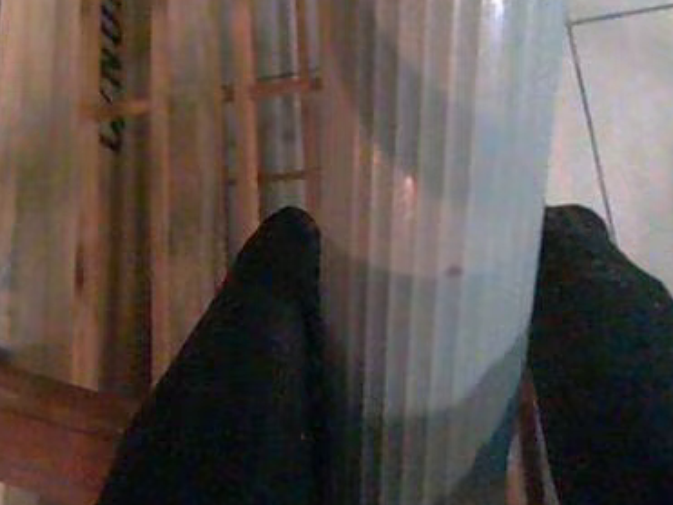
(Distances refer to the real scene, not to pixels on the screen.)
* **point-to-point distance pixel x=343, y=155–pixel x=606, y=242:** 3.5 cm
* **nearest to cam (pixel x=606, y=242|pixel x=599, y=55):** pixel x=606, y=242
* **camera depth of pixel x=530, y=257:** 7.2 cm
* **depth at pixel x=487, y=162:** 6.5 cm
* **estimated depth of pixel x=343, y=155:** 6.9 cm
